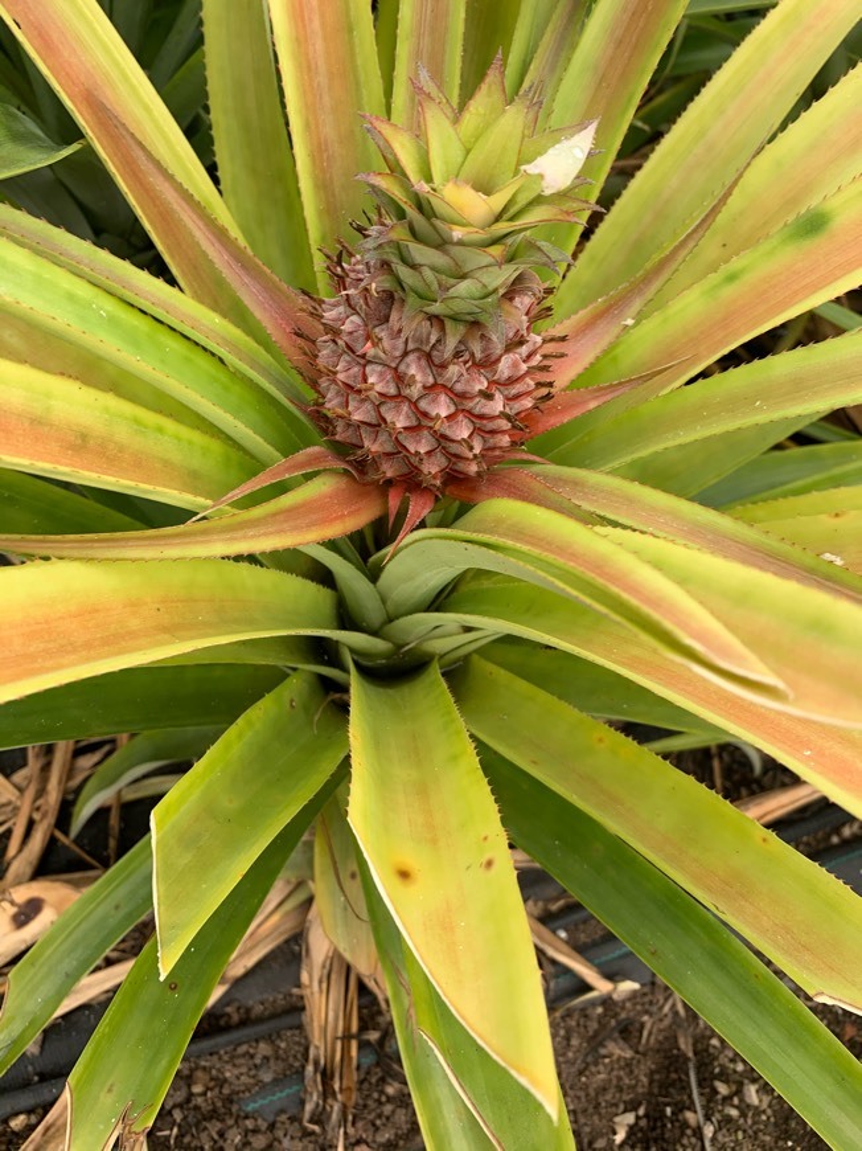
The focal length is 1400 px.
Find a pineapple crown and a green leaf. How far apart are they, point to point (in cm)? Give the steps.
Pineapple crown: pixel (471, 199), depth ≈ 54.4 cm
Green leaf: pixel (447, 868), depth ≈ 54.2 cm
Offset in the image plane ≈ 25.9 cm
Depth offset = 54.4 - 54.2 = 0.2 cm
Straight-line distance = √(offset in the image plane² + depth offset²) = √(25.9² + 0.2²) = 25.9 cm
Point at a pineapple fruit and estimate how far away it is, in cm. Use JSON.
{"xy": [446, 293], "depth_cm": 57.5}
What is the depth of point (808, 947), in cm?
59.0
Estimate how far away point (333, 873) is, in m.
0.813
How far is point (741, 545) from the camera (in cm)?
54.8
